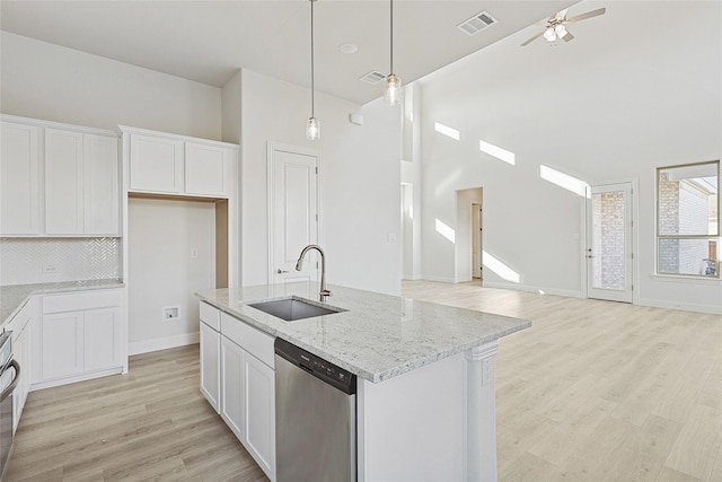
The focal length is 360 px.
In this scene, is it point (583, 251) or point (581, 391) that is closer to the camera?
point (581, 391)

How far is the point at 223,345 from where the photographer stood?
228 cm

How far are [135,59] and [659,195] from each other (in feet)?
26.4

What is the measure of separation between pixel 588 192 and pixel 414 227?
14.3 ft

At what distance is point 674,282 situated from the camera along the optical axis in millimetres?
5973

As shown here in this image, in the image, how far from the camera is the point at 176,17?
10.3 feet

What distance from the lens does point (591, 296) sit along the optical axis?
22.8 ft

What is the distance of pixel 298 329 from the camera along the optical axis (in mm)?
1653

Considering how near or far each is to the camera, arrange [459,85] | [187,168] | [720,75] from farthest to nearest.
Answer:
[459,85] → [720,75] → [187,168]

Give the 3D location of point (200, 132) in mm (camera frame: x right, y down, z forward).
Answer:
(-1997, -1346, 4418)

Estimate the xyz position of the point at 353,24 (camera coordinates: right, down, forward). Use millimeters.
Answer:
(-67, -1980, 3250)

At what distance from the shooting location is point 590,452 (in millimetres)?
2139

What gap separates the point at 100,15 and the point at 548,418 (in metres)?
4.87

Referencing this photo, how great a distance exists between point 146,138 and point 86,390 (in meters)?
2.37

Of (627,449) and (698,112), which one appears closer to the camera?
(627,449)

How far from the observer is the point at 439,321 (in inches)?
70.3

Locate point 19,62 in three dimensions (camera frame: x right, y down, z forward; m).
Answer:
(-3.28, -1.71, 3.42)

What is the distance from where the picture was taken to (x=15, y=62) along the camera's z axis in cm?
340

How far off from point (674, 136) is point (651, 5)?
7.57 ft

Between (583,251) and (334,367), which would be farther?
(583,251)

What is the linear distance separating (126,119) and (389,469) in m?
4.37

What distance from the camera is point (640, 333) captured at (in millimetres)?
4590

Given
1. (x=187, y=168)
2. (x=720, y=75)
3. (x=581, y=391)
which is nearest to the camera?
(x=581, y=391)
